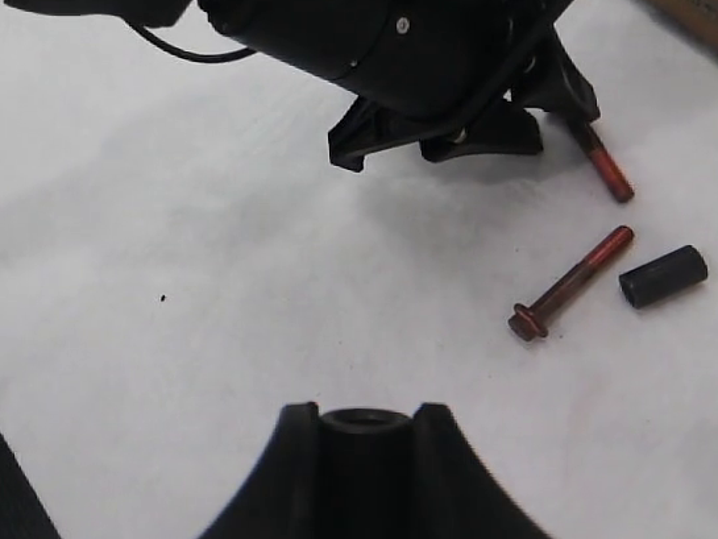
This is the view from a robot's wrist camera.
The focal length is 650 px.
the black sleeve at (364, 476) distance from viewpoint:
3.9 inches
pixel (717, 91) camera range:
12.9 inches
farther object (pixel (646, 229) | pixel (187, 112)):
Pixel (187, 112)
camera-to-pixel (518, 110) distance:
12.0 inches
